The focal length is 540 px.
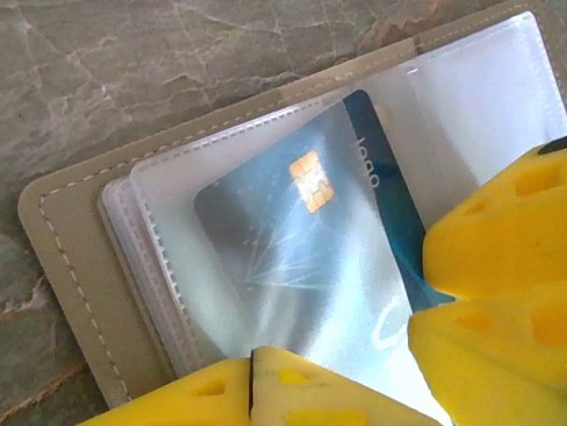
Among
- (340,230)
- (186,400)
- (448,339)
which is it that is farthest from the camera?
(340,230)

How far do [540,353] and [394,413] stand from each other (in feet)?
0.09

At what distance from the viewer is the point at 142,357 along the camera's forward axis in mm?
100

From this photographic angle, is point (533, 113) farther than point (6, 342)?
Yes

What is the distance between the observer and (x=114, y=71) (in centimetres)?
9.8

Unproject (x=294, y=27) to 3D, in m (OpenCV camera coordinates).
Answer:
(0.002, -0.042, 0.121)

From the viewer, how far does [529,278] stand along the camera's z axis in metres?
0.12

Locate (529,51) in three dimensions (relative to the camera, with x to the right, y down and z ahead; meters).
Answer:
(0.076, -0.050, 0.167)

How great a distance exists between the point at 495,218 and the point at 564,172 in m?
0.02

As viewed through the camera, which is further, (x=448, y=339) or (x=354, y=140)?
(x=354, y=140)

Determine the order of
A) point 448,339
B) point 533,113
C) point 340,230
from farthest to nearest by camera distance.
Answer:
point 533,113 → point 340,230 → point 448,339

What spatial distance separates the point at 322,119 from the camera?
0.395ft

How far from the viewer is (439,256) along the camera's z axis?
0.13 meters

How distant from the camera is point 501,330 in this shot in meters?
0.09

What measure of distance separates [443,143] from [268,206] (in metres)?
0.06

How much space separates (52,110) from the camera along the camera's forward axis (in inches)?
3.62

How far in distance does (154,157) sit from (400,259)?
6.3cm

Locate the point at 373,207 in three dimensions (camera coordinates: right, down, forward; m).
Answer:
(0.021, -0.001, 0.125)

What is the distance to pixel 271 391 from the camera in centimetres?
7.6

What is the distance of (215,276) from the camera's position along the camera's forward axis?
10.4cm

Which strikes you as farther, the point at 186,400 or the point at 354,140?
the point at 354,140
